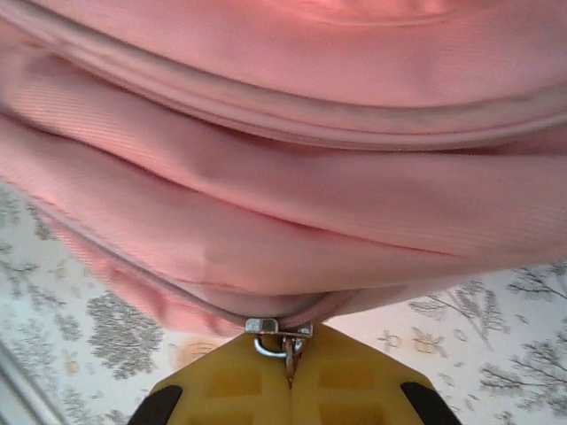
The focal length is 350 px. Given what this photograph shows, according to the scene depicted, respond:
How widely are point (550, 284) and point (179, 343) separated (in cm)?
19.5

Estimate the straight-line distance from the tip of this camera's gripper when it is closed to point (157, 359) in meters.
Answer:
0.153

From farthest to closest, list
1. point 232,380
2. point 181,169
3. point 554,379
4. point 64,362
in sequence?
point 64,362
point 554,379
point 181,169
point 232,380

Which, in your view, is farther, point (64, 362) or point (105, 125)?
point (64, 362)

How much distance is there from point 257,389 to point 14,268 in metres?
0.251

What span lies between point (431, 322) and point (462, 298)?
1.9 cm

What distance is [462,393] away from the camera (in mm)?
165

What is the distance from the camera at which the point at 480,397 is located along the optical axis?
0.163m

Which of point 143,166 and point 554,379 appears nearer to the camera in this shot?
point 143,166

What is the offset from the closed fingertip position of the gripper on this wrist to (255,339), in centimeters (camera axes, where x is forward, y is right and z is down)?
(-1.1, -0.8, -0.5)

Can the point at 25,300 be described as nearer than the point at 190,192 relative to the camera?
No

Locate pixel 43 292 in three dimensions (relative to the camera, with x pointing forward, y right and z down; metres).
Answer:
(0.233, -0.165, 0.055)

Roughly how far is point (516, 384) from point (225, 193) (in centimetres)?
16.4

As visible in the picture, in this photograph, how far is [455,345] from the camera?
164 millimetres

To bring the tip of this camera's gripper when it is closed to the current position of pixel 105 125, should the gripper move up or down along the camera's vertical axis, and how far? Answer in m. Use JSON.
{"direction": "up", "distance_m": 0.060}

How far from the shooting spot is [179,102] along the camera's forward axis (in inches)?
3.91

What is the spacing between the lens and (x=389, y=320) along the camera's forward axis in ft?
0.564

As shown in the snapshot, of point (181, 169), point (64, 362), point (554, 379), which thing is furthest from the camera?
point (64, 362)

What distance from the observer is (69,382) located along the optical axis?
233 mm

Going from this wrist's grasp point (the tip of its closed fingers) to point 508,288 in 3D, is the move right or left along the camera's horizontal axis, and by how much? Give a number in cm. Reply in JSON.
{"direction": "right", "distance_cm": 10.1}

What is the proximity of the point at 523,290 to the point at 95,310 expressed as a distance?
0.794ft

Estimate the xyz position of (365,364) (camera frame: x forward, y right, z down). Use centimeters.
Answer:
(7.0, 1.6, 3.1)

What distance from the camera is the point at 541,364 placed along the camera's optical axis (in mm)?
155

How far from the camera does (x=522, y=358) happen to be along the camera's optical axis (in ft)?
0.515

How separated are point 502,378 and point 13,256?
0.305 m

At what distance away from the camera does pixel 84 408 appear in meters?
0.232

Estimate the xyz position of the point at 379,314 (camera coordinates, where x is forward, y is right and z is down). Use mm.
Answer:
(173, 47, 51)
